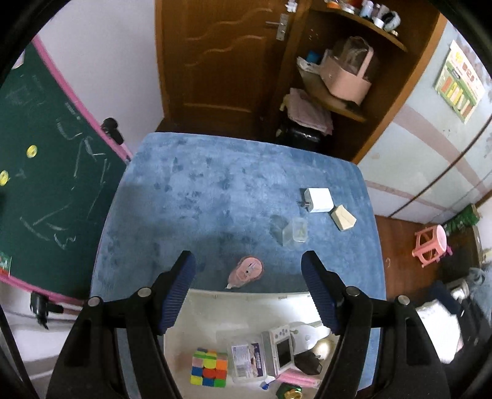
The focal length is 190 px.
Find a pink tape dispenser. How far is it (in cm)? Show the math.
Pixel: (247, 272)
Opposite edges: (234, 267), (252, 281)
Span in the image = sqrt((252 - 234)^2 + (281 - 267)^2) = 23 px
Actual span ≈ 4.0 cm
Distance = focal length * actual span / span in the image = 190 * 4.0 / 23 = 33.0 cm
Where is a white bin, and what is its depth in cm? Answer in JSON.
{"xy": [246, 302], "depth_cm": 30.5}
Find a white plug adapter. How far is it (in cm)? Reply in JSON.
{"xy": [318, 199], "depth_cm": 40.0}
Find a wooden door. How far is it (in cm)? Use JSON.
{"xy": [215, 61], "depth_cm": 96.6}
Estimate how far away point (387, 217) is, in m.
1.304
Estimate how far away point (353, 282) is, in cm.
34.6
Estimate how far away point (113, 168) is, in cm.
48.9
